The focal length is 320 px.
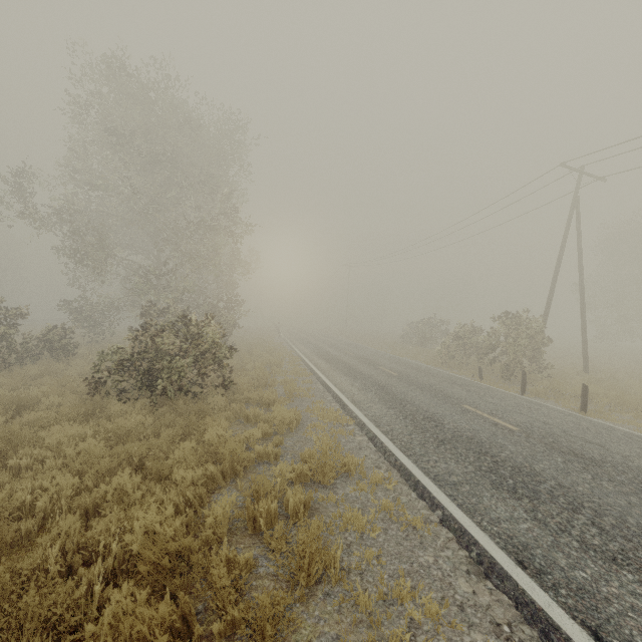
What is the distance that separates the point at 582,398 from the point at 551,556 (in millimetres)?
9277

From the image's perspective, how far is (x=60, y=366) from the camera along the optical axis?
45.1 feet

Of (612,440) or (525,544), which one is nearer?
(525,544)

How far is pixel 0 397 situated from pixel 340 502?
9713mm

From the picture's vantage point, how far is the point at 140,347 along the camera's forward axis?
34.6 feet

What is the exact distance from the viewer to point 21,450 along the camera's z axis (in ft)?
20.4

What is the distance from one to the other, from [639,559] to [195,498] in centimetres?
601

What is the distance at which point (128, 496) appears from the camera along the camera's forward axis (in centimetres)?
539

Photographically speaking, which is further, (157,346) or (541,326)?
(541,326)

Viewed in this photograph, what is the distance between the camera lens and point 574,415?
10172mm

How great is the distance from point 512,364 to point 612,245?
31574 mm

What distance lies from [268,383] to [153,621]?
10538 mm

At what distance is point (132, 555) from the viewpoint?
3.91m

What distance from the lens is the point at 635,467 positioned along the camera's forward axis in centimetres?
635

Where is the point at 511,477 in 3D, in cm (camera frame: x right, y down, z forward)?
(344, 284, 582)

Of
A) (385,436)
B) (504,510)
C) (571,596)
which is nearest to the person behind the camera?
(571,596)

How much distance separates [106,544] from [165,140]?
21.1 meters

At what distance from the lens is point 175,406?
347 inches

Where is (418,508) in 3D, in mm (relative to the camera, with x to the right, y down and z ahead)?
(1576, 3014, 5172)

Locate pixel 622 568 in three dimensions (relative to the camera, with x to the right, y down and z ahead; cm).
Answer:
(354, 290, 377)

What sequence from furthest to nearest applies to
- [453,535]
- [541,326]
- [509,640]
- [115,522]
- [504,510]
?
[541,326] > [504,510] > [453,535] > [115,522] > [509,640]

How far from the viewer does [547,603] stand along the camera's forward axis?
3338 mm

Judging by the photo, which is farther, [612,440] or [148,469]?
[612,440]
